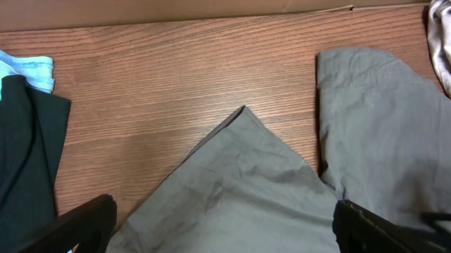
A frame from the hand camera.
Does the cloth located at [33, 109] lie left or right of the jaws?
=> left
How far does the TCP still need to travel forward to reach the level of the cloth located at [33, 109] in cm? Number only.
=> 19.8
